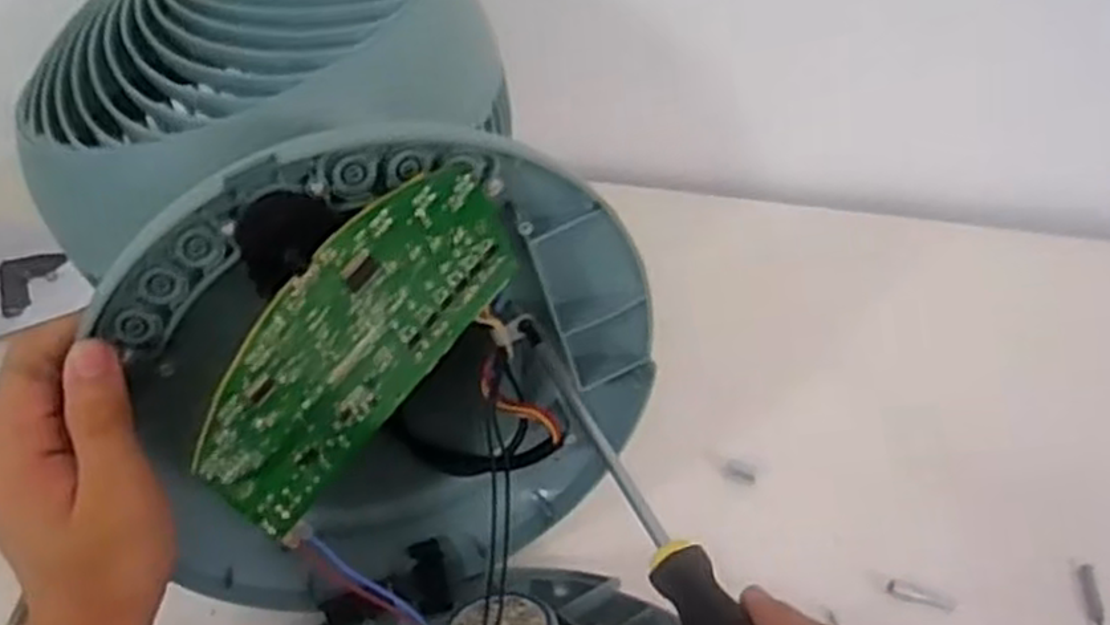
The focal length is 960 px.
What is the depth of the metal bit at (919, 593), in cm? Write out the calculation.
Edge pixels: (882, 584), (955, 608)
Actual size ≈ 4.2 cm
Apparent size = √((955 − 882)² + (608 − 584)²) = 77 px
Depth = focal length × actual size ÷ apparent size = 960 × 4.2 ÷ 77 = 52.4 cm
